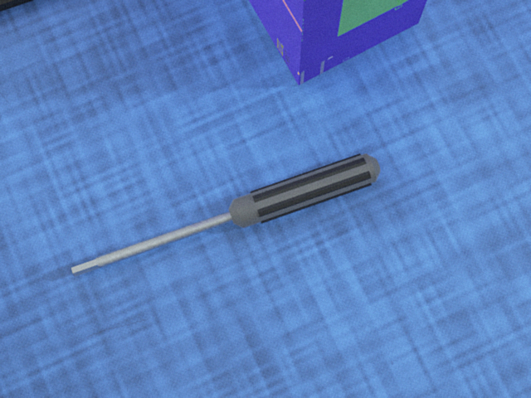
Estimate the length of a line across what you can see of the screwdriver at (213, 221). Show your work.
True size ~ 12.2 cm
Edges: (71, 271), (378, 164)
Apparent size = sqrt((378 - 71)**2 + (271 - 164)**2) = 325 px
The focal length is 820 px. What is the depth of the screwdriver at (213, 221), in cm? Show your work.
Depth = focal length * true size / apparent size = 820 * 12.2 / 325 = 30.8 cm
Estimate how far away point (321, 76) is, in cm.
33.2
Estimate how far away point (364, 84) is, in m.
0.331
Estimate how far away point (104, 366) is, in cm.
30.7
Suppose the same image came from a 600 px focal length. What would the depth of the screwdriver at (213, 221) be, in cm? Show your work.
Depth = focal length * true size / apparent size = 600 * 12.2 / 325 = 22.5 cm
